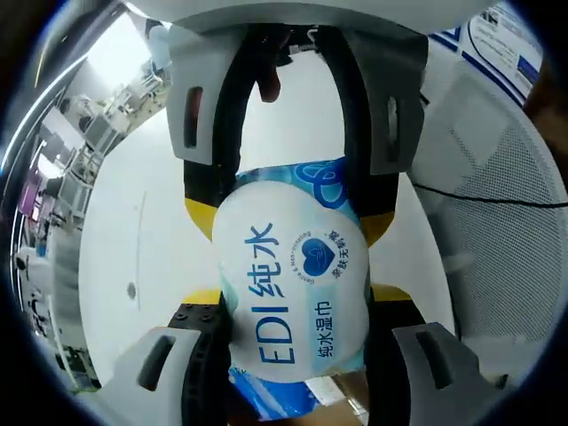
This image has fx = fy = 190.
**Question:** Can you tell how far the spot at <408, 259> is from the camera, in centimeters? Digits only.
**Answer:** 21.9

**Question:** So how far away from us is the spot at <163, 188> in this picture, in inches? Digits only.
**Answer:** 14.4

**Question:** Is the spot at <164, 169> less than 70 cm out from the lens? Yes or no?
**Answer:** Yes.

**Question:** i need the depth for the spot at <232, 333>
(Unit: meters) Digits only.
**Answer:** 0.075

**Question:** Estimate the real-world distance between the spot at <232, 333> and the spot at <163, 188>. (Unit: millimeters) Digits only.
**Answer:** 410

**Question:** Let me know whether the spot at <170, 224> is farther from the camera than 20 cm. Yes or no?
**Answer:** Yes.

